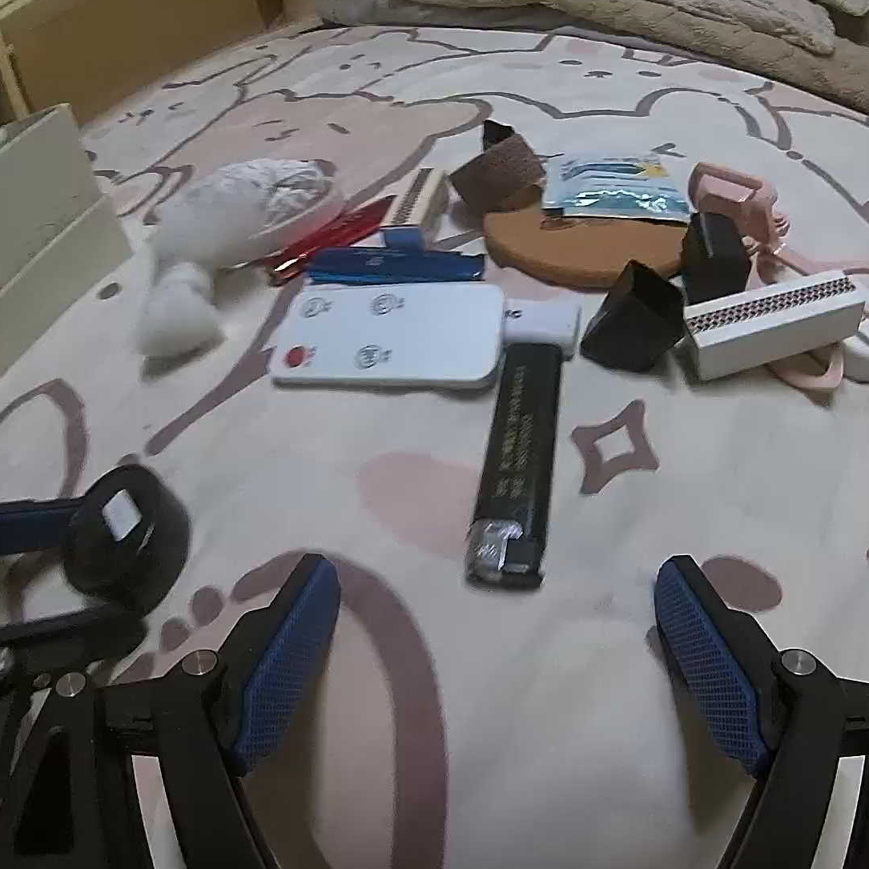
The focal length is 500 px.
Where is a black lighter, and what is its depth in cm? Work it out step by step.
Location: (510, 515)
Opposite edges: (484, 461), (552, 468)
Size in the image = √((552 − 484)² + (468 − 461)²) = 68 px
Actual size ≈ 1.8 cm
Distance = focal length × actual size / size in the image = 500 × 1.8 / 68 = 13.2 cm
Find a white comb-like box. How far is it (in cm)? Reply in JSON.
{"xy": [742, 330], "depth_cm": 13.9}
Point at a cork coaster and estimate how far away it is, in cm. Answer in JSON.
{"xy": [564, 251], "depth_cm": 18.9}
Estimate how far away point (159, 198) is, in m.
0.29
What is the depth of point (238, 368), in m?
0.17
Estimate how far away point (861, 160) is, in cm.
28.3
